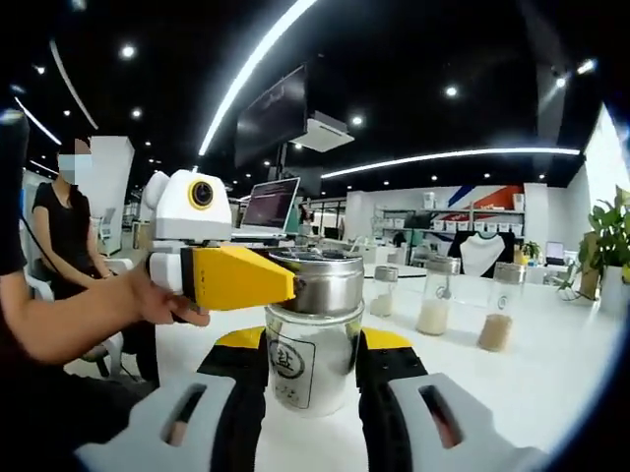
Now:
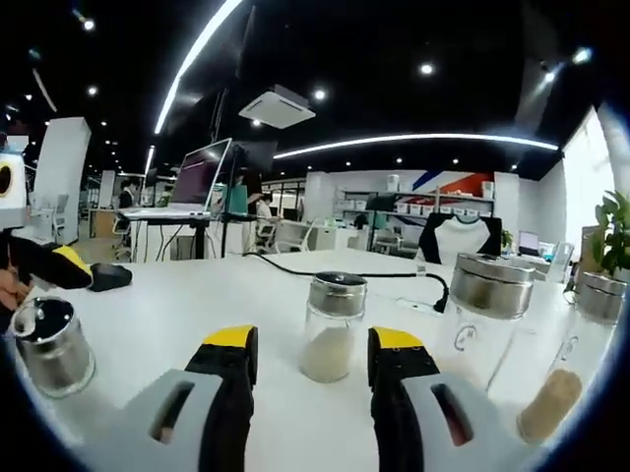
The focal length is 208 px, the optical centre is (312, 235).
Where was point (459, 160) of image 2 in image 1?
[490, 174]
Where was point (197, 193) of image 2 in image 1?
[272, 218]
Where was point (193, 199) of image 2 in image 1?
[268, 223]
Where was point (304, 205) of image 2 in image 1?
[345, 223]
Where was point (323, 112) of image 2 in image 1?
[360, 136]
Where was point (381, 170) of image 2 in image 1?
[418, 188]
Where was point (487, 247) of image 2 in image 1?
[502, 259]
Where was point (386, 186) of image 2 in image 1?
[423, 204]
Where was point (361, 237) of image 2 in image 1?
[400, 254]
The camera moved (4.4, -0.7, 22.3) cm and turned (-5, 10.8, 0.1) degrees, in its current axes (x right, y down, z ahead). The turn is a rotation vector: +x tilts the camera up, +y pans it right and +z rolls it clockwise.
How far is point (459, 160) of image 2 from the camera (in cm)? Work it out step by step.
In image 1: (490, 174)
Lens distortion: too large to triangulate
Estimated depth: about 386.4 cm
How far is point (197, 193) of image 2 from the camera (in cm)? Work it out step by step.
In image 1: (272, 218)
Lens distortion: too large to triangulate
Estimated depth: about 57.0 cm
